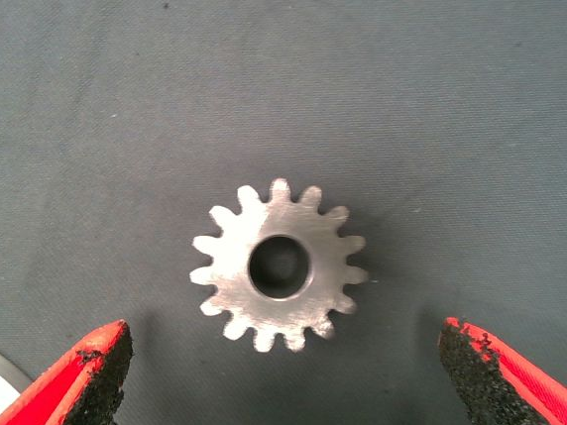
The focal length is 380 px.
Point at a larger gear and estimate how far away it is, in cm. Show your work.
Location: (285, 316)
Edges: (278, 178), (278, 333)
Span in pixels = 333 - 178 = 155 px
True span ≈ 4.5 cm
Depth = focal length * true span / span in pixels = 380 * 4.5 / 155 = 11.0 cm
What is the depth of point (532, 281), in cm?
12.1
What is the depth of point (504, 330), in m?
0.12
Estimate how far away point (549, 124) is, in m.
0.12
